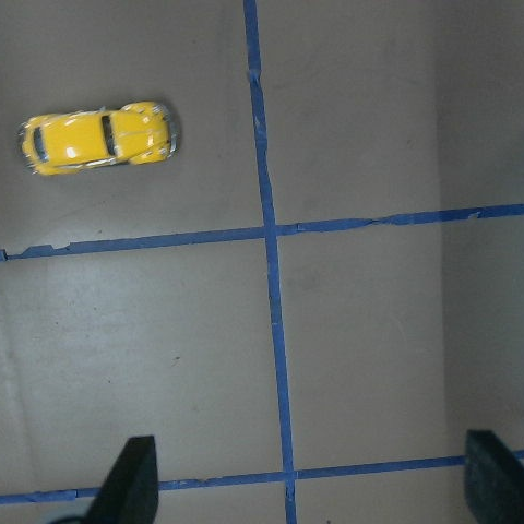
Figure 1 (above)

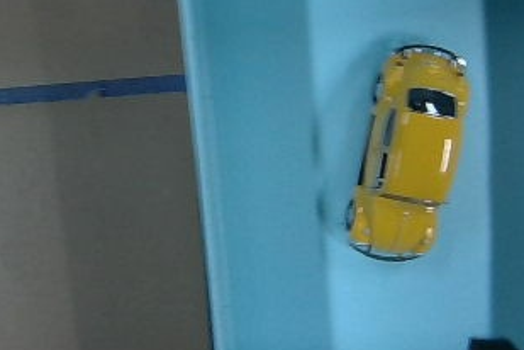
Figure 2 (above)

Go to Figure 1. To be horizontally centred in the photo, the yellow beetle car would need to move right.
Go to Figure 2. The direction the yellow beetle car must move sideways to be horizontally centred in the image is left.
